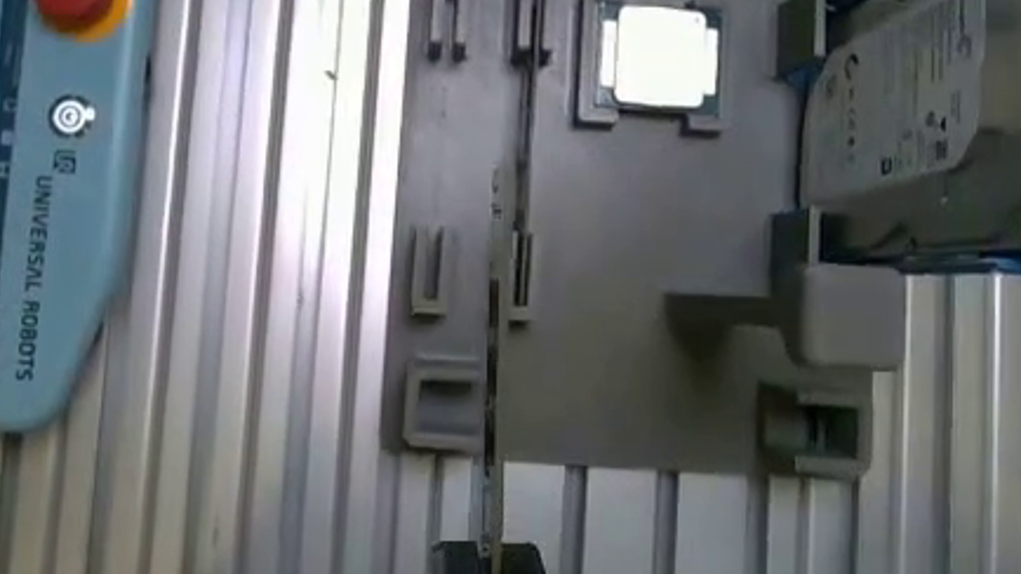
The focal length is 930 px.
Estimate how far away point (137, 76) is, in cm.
36.9
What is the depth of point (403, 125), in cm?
40.2
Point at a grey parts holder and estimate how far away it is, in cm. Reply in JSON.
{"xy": [605, 118], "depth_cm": 38.8}
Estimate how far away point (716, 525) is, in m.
0.39
